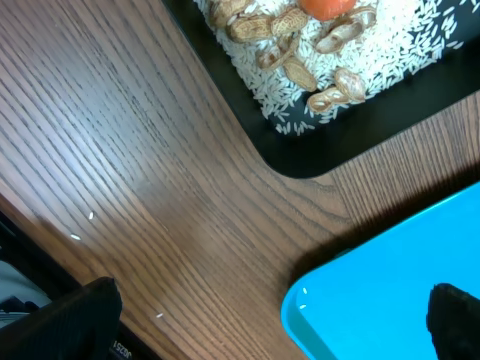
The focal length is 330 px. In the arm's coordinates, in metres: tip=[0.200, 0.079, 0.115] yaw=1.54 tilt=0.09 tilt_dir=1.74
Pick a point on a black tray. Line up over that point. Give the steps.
Black tray: at (284, 159)
Going straight down, the gripper lands at: (257, 152)
Gap right in the image ~ 0.014 m
Gap up in the image ~ 0.003 m
Image right, in the arm's axes = (cos(yaw), sin(yaw)) = (cos(1.54), sin(1.54)) = (0.031, 1.000)
Image up, in the arm's axes = (-sin(yaw), cos(yaw)) = (-1.000, 0.031)
Move = gap right * image right + gap up * image up = 0.014 * (0.031, 1.000) + 0.003 * (-1.000, 0.031) = (-0.003, 0.014) m
Target = tip + move = (0.200, 0.079) + (-0.003, 0.014) = (0.197, 0.093) m
Distance to move = sqrt((-0.003)**2 + 0.014**2) = 0.014 m
Lined up before moving (within 0.02 m)? 0.014 < 0.02, so yes
